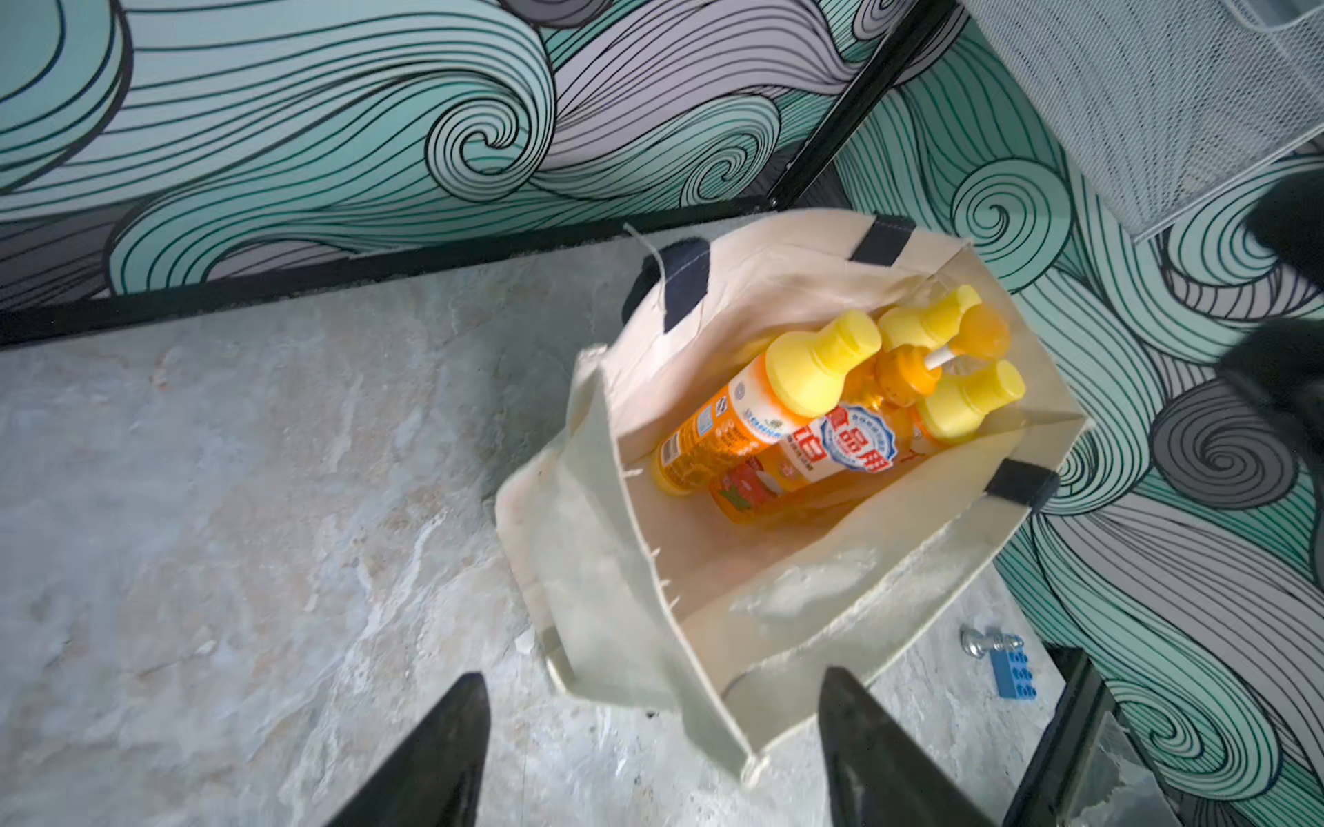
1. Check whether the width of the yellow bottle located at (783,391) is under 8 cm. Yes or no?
Yes
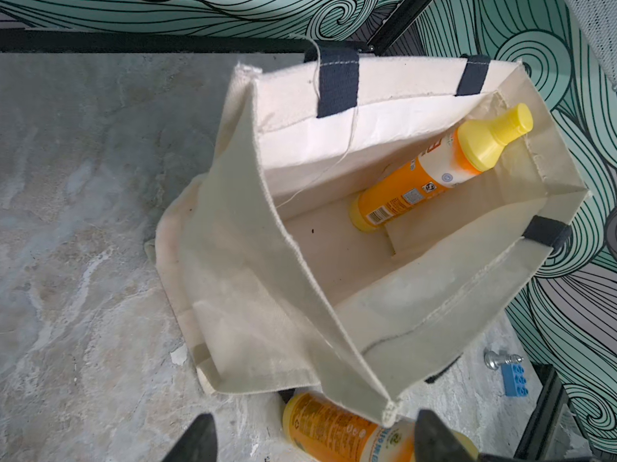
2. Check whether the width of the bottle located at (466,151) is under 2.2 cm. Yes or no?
No
